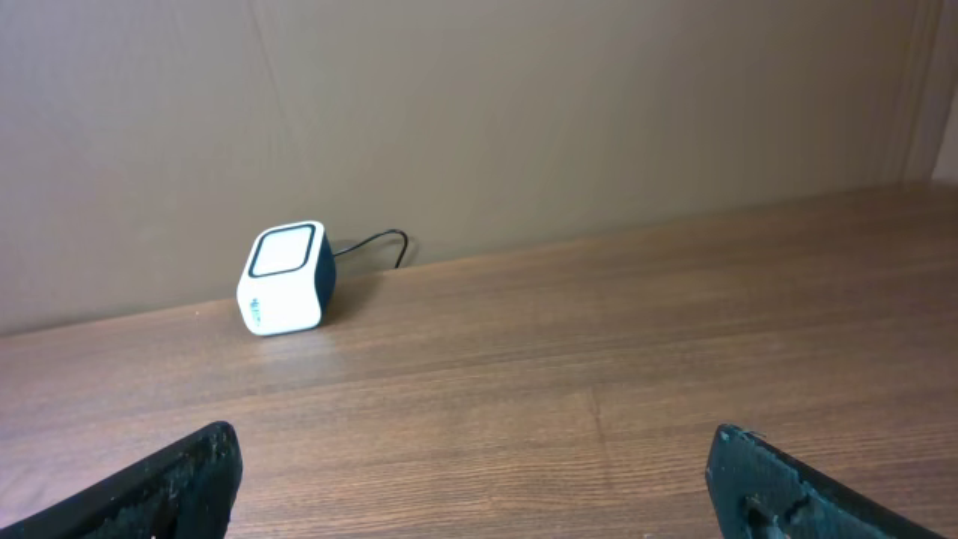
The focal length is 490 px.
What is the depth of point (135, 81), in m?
0.56
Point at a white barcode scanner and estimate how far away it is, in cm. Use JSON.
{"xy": [288, 282], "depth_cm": 52.2}
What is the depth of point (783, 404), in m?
0.32
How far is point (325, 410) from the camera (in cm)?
40.9
